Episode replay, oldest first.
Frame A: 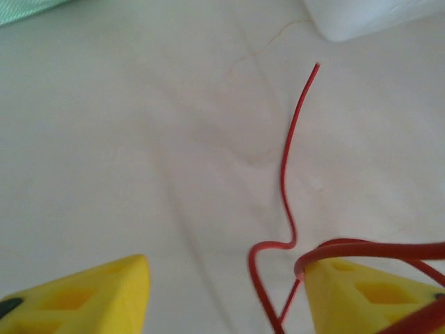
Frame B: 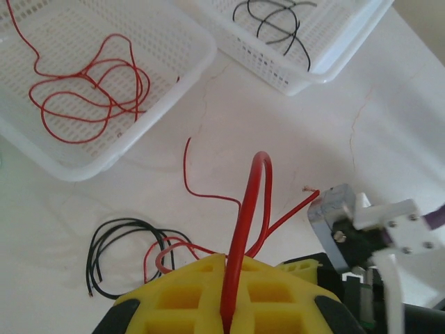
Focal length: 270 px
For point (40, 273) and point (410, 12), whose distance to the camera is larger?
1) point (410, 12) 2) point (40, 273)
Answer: 1
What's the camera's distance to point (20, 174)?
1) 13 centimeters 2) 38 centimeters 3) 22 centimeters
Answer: 2
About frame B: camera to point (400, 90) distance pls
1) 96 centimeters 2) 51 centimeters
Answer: 2
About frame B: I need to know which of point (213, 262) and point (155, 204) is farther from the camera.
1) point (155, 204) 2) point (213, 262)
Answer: 1
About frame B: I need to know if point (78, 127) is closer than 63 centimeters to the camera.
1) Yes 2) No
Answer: 1
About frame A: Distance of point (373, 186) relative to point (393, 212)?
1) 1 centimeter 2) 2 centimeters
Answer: 2
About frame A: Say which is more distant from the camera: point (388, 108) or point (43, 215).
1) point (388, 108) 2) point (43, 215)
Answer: 1
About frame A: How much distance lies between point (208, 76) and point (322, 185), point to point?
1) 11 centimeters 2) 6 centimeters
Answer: 1
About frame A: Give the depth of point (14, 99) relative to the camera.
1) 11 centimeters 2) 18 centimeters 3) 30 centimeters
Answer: 2
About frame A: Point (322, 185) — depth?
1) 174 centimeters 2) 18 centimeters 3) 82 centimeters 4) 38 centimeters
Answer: 2
